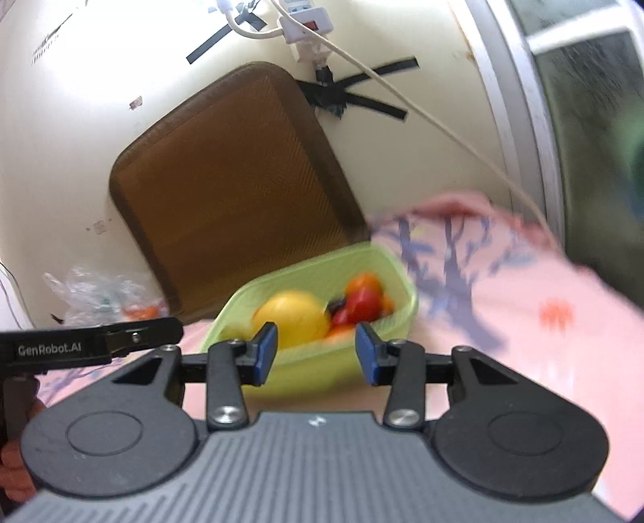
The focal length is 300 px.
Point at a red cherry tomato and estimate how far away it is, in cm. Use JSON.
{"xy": [365, 304], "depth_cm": 23.0}
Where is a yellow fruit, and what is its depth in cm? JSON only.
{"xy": [300, 318], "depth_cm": 21.7}
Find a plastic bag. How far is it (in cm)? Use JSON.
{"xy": [97, 298], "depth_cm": 49.5}
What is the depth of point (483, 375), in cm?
7.3
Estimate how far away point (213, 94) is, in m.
0.399
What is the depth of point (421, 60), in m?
0.374
